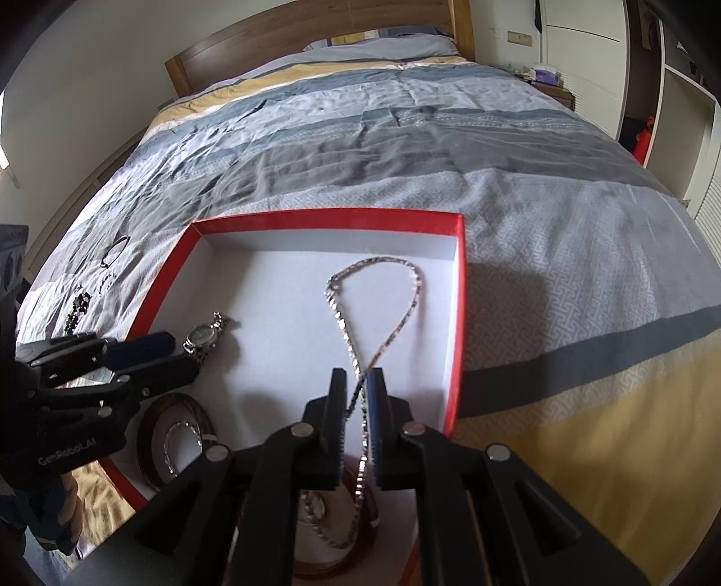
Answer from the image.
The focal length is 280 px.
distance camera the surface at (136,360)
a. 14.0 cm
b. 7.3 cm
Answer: a.
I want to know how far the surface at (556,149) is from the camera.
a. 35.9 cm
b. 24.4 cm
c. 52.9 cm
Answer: b.
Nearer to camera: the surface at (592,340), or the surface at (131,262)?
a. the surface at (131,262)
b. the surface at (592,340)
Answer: b.
